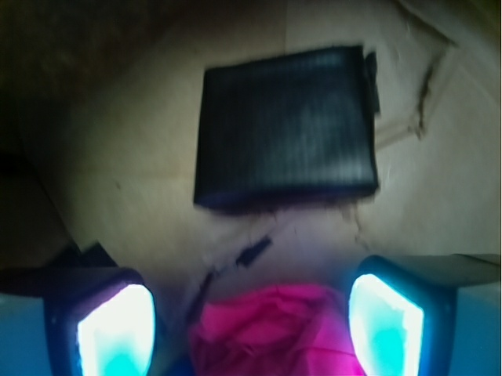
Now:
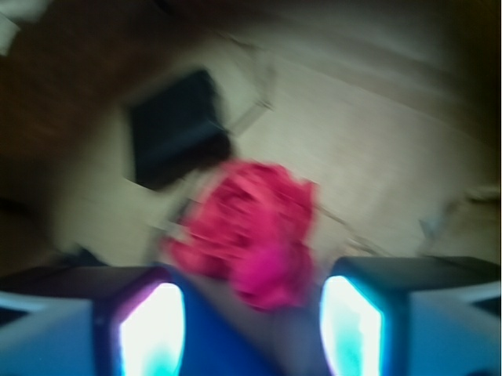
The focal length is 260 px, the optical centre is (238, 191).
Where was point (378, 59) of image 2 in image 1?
out of view
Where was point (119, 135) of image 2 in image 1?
[184, 106]
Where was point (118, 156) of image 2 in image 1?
[177, 137]
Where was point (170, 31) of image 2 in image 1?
out of view
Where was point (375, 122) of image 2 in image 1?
out of view
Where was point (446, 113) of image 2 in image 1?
out of view
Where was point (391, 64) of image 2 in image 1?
out of view
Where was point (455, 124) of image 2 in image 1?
out of view
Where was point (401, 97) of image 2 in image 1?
out of view
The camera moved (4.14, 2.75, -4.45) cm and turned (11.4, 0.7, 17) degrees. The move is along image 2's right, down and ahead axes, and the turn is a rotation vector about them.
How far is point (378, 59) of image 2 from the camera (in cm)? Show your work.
Same point in image 1: out of view, so can't triangulate
Depth ≈ 12.1 cm
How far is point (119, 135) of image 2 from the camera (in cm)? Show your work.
Same point in image 1: (184, 106)
Lens distortion: small
With the camera's turn undone = (184, 106) rotated by (-11.4, -0.7, -17) degrees = (168, 179)
Parallax in x = 168 - 119 = 49 px
Pixels from centre = 168 - 238 = -70 px
Depth = (focal length × move right - pixels from centre × move ahead) / parallax = (260 × 4.14 - (-70) × (-4.45)) / 49 = (1076.4 - 311.5) / 49 = 764.9 / 49 = 15.6 cm
